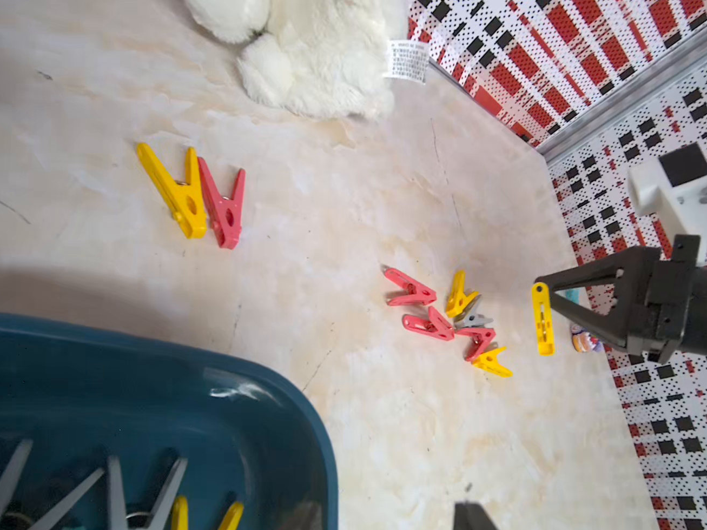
Input: Would cropping away the left half of this picture keep the yellow clothespin at (183, 196) in view?
a. no
b. yes
Output: a
Input: Relative to the yellow clothespin at (183, 196), does the gripper go away from or toward it when sliding slightly right in the camera's view?
a. away from
b. toward
Output: a
Input: If you index the photo as a matrix with rows counted from the top, does the yellow clothespin at (183, 196) sit in a later row than the yellow peg at (540, 291)?
a. no
b. yes
Output: a
Input: To stretch a string straight from the camera to one object, which needs the longer string, the yellow peg at (540, 291) or the yellow clothespin at (183, 196)?
a. the yellow clothespin
b. the yellow peg
Output: b
Input: If the gripper always grabs whichever remaining object is closest to the camera, would it grab the yellow peg at (540, 291) earlier than the yellow clothespin at (183, 196)?
a. yes
b. no
Output: b
